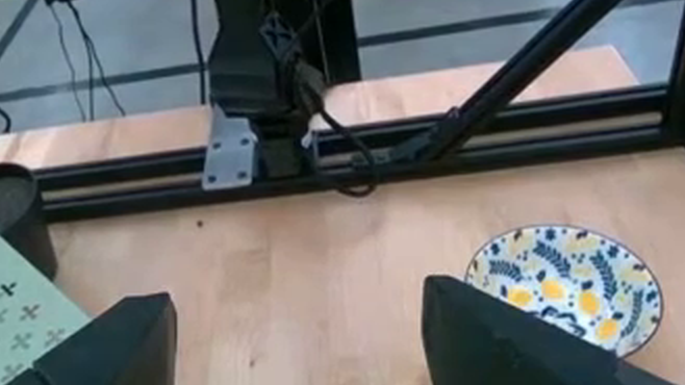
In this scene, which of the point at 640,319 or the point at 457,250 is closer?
the point at 640,319

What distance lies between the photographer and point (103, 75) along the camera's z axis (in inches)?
90.25

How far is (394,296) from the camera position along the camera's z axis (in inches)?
22.71

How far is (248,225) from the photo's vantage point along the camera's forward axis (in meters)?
0.659

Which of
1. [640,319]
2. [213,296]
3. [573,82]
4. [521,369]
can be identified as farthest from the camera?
[573,82]

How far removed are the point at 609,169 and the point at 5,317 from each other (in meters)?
0.577

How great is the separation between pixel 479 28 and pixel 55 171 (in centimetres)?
184.6

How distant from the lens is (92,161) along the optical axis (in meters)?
0.764

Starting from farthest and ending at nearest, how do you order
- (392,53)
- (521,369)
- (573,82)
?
(392,53) → (573,82) → (521,369)

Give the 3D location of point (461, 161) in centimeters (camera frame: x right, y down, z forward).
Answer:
(11.0, -3.0, 67.5)

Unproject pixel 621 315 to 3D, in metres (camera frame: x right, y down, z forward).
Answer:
(0.185, 0.083, 0.493)

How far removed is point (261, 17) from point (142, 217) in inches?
10.14

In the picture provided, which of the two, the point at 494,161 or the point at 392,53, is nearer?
the point at 494,161

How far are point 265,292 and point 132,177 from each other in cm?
22.7

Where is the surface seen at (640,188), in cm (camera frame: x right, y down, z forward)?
(25.6, -0.4, 63.8)

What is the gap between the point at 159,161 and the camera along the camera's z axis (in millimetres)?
713

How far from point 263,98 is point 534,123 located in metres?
0.278

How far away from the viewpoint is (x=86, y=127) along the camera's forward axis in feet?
2.675

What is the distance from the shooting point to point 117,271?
63.0cm

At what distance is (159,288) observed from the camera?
23.95 inches

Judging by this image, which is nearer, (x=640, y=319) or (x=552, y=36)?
(x=640, y=319)

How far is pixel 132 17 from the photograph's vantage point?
8.589 feet

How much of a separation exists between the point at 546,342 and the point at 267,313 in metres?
0.507
